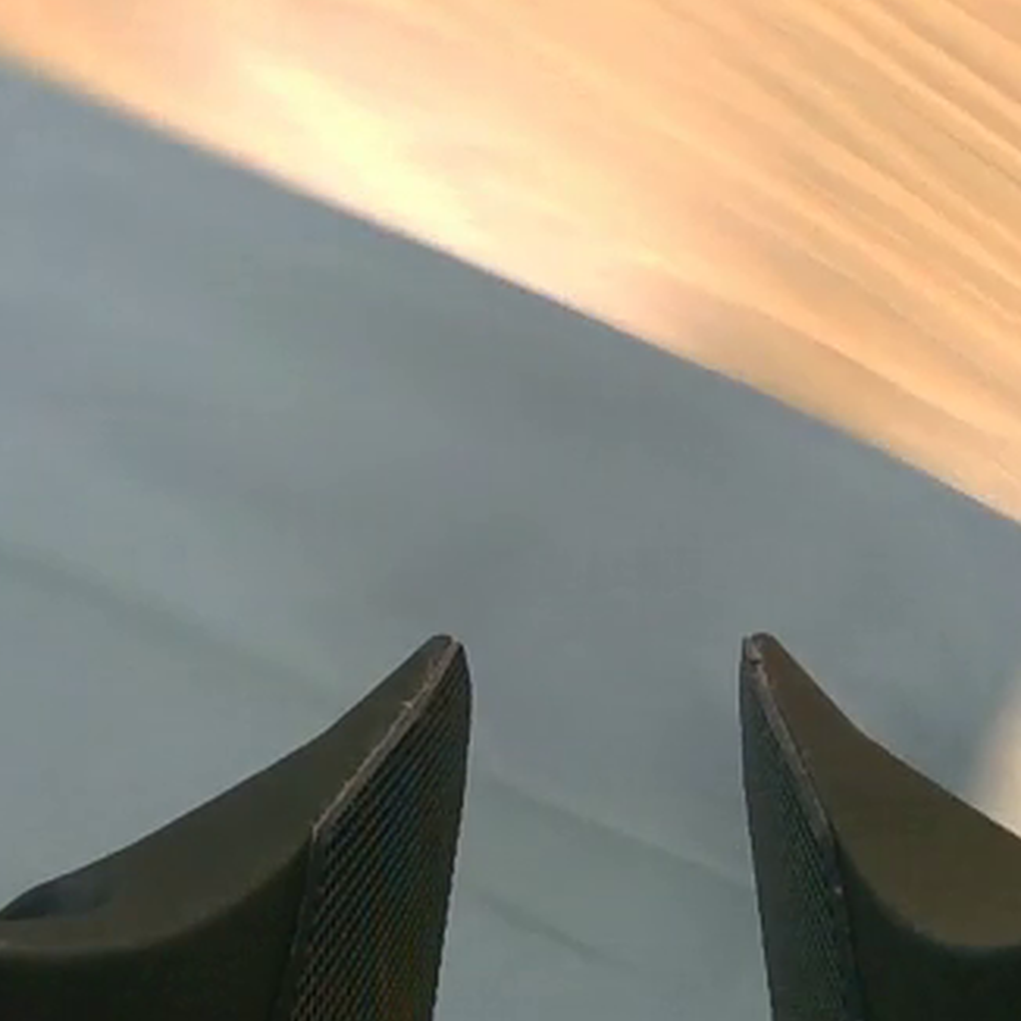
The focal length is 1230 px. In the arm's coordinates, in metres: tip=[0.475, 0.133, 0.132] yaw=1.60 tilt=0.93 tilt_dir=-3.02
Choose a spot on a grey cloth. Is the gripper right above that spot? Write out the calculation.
Grey cloth: at (70, 455)
Spot straight below the gripper: (686, 620)
Offset right in the image ≈ -0.140 m
Offset up in the image ≈ 0.038 m
Image right, in the arm's axes = (cos(yaw), sin(yaw)) = (cos(1.60), sin(1.60)) = (-0.029, 1.000)
Image up, in the arm's axes = (-sin(yaw), cos(yaw)) = (-1.000, -0.029)
Move = offset right × image right + offset up × image up = -0.140 × (-0.029, 1.000) + 0.038 × (-1.000, -0.029) = (-0.034, -0.141) m
New position = tip + move = (0.475, 0.133) + (-0.034, -0.141) = (0.441, -0.008) m
Length of the move = √((-0.034)² + (-0.141)²) = 0.145 m
Lined up (within 0.02 m)? 0.145 ≥ 0.02, so no
